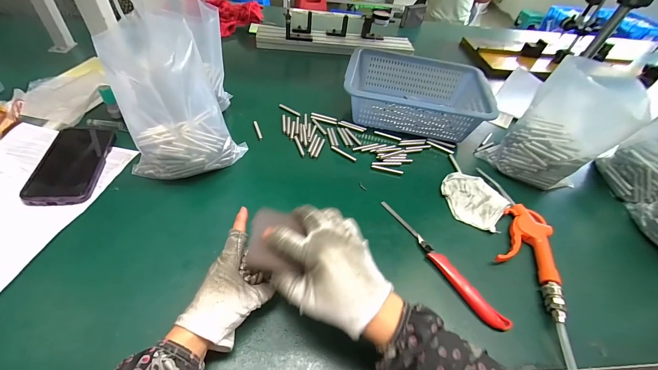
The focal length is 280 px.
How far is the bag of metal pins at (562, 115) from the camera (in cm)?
47.7
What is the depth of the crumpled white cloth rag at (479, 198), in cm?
48.8
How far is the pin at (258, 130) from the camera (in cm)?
56.7
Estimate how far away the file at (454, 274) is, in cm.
39.8
